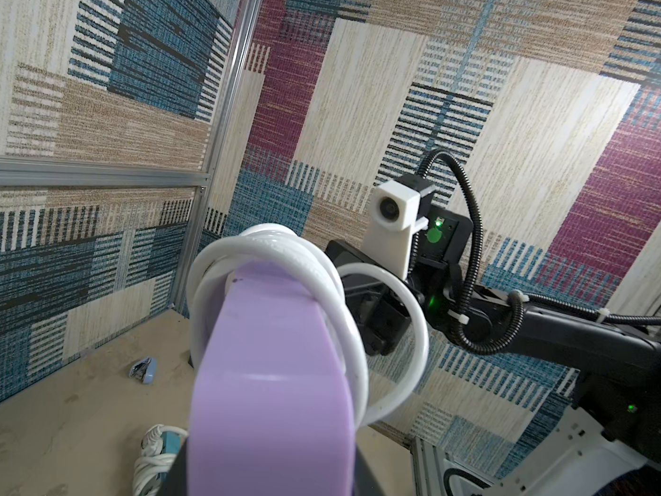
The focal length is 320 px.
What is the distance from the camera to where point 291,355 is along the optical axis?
0.077 metres

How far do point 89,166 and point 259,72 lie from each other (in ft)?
1.544

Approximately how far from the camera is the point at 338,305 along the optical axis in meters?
0.115

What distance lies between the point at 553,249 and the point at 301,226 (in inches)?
20.45

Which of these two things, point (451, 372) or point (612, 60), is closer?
point (612, 60)

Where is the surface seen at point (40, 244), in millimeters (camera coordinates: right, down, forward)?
(-464, -5, 428)

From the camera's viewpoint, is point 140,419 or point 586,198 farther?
point 586,198

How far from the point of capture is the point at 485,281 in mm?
758

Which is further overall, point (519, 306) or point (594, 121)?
point (594, 121)

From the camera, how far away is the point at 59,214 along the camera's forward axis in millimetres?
444

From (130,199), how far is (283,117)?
40.0 cm

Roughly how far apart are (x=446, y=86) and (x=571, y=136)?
0.784ft

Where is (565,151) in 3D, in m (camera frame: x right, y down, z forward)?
(0.431, -0.171, 0.697)

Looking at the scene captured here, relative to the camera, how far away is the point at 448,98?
0.702m

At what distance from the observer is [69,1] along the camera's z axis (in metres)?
0.349

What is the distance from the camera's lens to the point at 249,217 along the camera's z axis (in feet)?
2.697

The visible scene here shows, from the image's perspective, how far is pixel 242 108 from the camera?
30.78 inches
